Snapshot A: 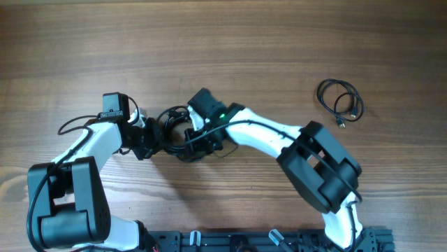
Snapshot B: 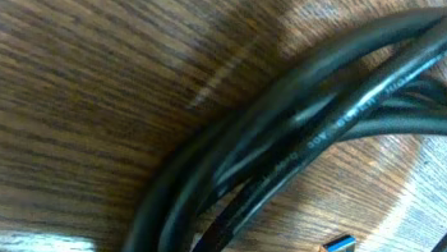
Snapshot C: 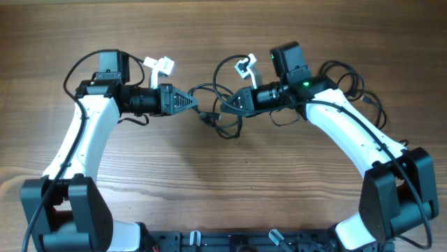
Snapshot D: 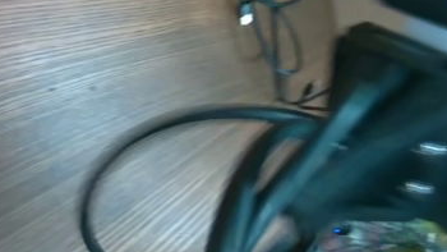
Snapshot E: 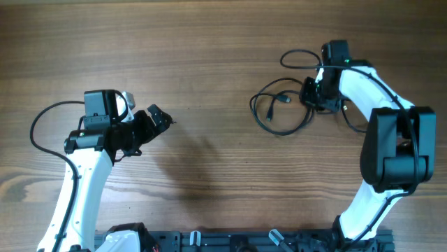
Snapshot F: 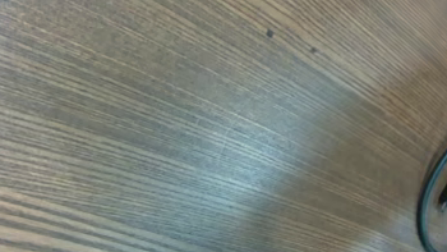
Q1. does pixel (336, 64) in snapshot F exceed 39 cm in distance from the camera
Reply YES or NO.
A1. NO

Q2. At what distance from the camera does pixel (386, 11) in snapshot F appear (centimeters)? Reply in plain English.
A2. Depth: 27.4 cm.

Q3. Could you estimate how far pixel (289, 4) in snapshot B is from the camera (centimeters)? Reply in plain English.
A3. It's about 7.7 cm away.

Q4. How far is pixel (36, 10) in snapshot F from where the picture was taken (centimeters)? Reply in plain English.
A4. About 16.4 cm.

